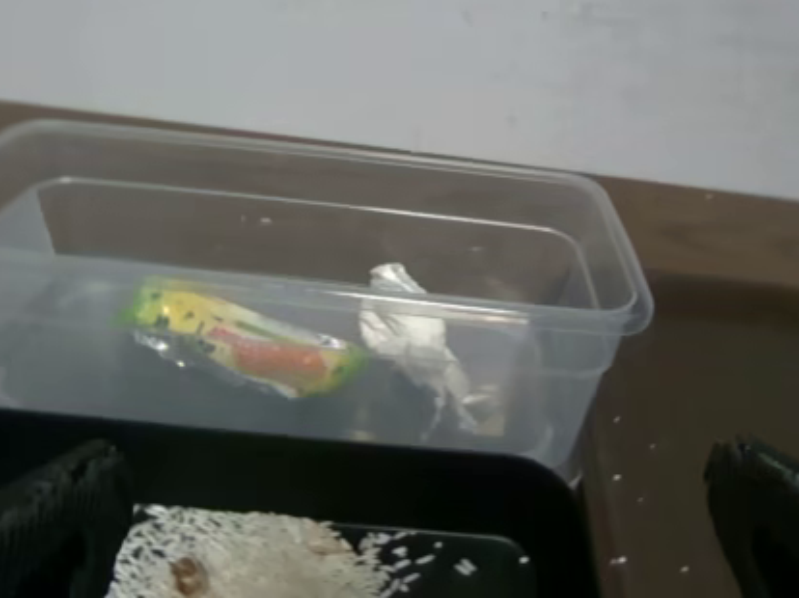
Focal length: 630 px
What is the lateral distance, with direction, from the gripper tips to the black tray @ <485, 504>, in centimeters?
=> 3 cm right, more or less.
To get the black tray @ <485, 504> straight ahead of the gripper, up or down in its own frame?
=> It's down in the gripper's frame.
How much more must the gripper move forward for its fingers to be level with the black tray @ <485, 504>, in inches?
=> 5 in from the fingertips.
